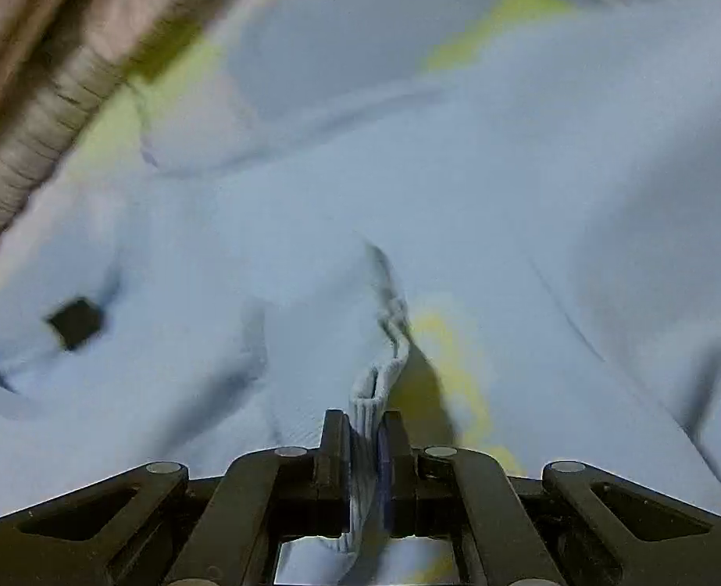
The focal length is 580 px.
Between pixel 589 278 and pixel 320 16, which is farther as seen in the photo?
pixel 320 16

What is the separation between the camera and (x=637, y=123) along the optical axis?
168 millimetres

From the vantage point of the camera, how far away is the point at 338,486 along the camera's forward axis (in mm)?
94

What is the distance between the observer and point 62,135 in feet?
1.446

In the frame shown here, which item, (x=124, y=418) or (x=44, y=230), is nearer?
(x=124, y=418)

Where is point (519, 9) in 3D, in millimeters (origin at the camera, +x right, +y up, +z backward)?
(74, 131, -241)

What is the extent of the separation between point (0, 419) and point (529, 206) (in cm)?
35.3

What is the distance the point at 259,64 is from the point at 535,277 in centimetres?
23.8

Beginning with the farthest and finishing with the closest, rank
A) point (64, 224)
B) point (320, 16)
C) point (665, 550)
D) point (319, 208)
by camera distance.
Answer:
point (64, 224) > point (320, 16) > point (319, 208) > point (665, 550)

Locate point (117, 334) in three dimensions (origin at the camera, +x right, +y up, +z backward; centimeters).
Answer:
(-13.1, -2.3, -29.5)

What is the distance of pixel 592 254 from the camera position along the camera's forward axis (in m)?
0.162

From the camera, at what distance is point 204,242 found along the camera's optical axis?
0.932 feet

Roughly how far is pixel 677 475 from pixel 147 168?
33.9 cm

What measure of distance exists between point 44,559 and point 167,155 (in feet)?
1.052

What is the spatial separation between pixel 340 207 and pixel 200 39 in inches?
9.65

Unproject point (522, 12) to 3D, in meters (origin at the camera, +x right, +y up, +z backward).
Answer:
(0.075, 0.129, -0.239)

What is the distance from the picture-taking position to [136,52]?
41.0 cm

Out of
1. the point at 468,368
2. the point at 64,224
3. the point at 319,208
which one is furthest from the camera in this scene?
the point at 64,224

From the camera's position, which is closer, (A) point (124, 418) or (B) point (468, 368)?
(B) point (468, 368)

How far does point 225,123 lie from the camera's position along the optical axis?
1.061 ft

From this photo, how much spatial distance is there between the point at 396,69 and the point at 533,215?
12.4cm

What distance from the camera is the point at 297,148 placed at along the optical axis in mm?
277

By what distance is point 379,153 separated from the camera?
24.3 centimetres
